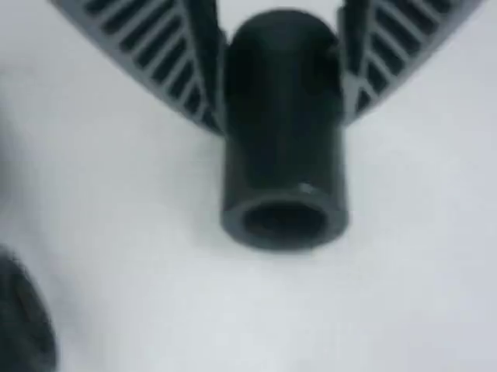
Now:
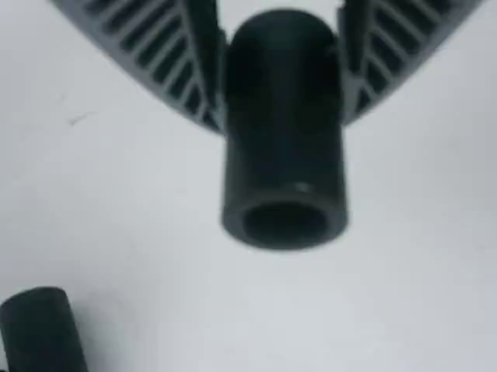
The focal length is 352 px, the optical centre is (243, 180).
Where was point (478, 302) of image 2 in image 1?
out of view
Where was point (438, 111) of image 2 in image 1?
out of view
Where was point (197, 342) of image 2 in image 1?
out of view
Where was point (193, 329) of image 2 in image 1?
out of view
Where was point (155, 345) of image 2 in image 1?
out of view
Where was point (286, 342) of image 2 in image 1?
out of view
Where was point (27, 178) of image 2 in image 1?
out of view
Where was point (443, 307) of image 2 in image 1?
out of view
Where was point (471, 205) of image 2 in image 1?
out of view
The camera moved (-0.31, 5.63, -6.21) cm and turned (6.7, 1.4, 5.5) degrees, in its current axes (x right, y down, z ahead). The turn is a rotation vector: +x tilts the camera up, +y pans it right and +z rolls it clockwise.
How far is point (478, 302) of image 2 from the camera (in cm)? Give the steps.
In image 1: out of view, so can't triangulate
Depth by eye ≈ 23.9 cm
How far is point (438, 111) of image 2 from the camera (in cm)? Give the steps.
In image 1: out of view, so can't triangulate
Depth by eye ≈ 20.0 cm
